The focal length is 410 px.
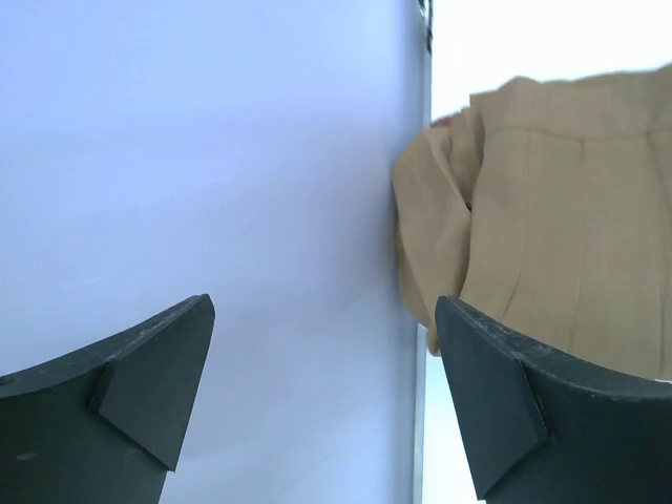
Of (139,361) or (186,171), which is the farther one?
(186,171)

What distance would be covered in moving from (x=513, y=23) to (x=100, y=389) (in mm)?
470

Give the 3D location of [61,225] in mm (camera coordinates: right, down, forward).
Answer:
(-118, -14, 172)

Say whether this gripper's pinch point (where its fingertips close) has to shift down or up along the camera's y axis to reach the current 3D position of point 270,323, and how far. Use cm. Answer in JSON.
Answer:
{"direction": "down", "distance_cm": 2.8}

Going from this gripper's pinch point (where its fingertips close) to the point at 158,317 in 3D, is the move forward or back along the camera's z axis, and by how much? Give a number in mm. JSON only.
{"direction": "back", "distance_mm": 31}

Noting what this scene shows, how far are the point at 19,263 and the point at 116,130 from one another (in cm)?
7.3

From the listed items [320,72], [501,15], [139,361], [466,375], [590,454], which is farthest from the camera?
[501,15]

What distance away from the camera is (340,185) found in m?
0.355

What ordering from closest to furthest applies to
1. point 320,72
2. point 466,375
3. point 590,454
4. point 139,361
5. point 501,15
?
point 590,454
point 139,361
point 466,375
point 320,72
point 501,15

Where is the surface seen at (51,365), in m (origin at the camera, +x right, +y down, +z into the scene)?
(-0.060, 0.023, 0.085)

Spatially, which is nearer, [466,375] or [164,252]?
[466,375]

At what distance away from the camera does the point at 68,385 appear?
2.86 inches

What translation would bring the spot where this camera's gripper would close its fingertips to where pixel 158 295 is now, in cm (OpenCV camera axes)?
(-8.7, 0.3, 6.0)

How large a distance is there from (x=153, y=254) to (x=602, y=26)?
1.371ft

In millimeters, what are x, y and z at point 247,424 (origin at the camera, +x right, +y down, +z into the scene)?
(-58, 105, 258)

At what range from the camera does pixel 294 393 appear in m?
0.297

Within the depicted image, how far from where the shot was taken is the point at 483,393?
105 millimetres

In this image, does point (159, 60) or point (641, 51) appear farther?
point (641, 51)

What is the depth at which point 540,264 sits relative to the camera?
0.279 metres

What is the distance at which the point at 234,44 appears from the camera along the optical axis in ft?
0.845

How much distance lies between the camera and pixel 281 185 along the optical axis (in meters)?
0.292

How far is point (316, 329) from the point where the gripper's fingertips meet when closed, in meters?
0.176

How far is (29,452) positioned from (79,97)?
0.550 feet

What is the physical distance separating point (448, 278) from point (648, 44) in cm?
27.0

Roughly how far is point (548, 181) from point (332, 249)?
0.555ft

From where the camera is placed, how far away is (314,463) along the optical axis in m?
0.315

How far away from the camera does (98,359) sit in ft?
0.289
